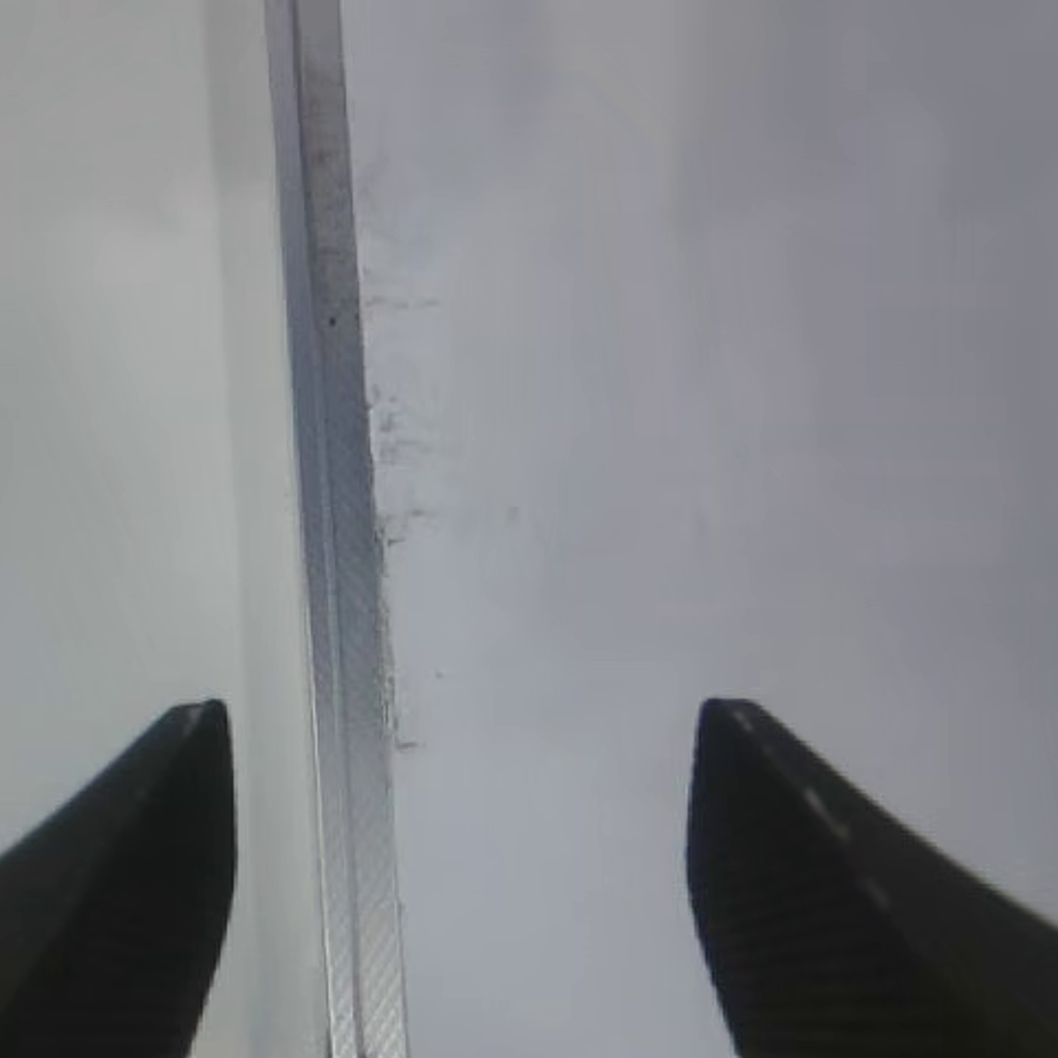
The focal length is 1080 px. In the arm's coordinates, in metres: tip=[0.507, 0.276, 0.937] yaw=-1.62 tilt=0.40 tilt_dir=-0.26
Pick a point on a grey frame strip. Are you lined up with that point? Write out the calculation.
Grey frame strip: at (351, 726)
Where the gripper would land: (407, 640)
Error right in the image: about -0.013 m
Error up in the image: about -0.020 m
Image right, in the arm's axes = (cos(yaw), sin(yaw)) = (cos(-1.62), sin(-1.62)) = (-0.049, -0.999)
Image up, in the arm's axes = (-sin(yaw), cos(yaw)) = (0.999, -0.049)
Move = error right * image right + error up * image up = -0.013 * (-0.049, -0.999) + (-0.020) * (0.999, -0.049) = (-0.019, 0.014) m
Target = tip + move = (0.507, 0.276) + (-0.019, 0.014) = (0.488, 0.290) m
Distance to move = sqrt((-0.019)^2 + 0.014^2) = 0.024 m
Lined up (within 0.02 m)? 0.024 >= 0.02, so no
